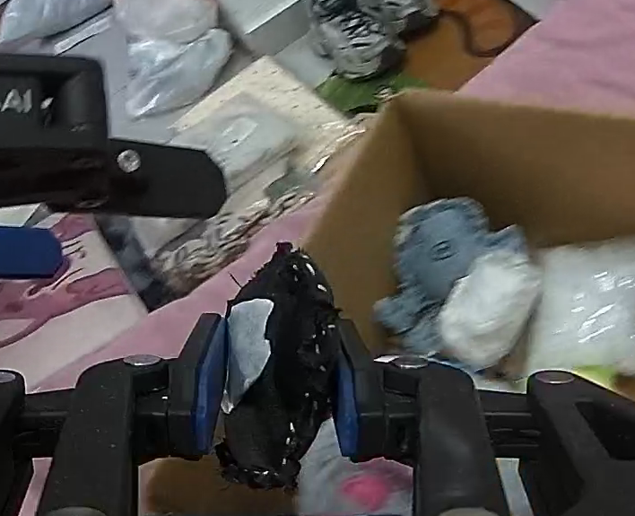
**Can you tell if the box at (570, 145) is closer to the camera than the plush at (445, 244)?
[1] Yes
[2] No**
[1] Yes

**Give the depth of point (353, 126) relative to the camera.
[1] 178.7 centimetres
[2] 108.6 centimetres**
[2] 108.6 centimetres

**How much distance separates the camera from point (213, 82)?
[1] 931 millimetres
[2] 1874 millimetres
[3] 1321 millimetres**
[3] 1321 millimetres

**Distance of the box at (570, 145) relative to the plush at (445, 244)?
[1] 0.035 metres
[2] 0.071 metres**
[2] 0.071 metres

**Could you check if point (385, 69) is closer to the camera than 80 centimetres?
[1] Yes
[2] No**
[2] No

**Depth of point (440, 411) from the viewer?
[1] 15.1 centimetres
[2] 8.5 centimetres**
[2] 8.5 centimetres

